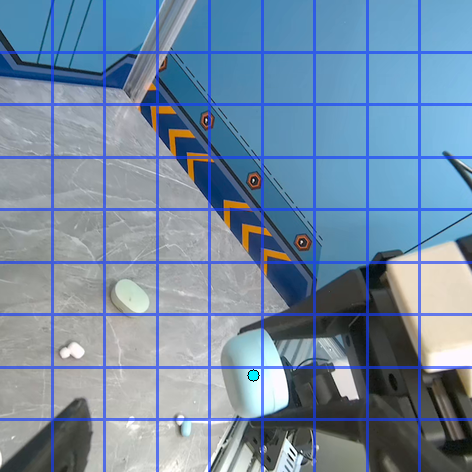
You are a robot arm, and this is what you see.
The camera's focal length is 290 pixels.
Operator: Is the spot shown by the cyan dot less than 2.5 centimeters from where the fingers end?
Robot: no
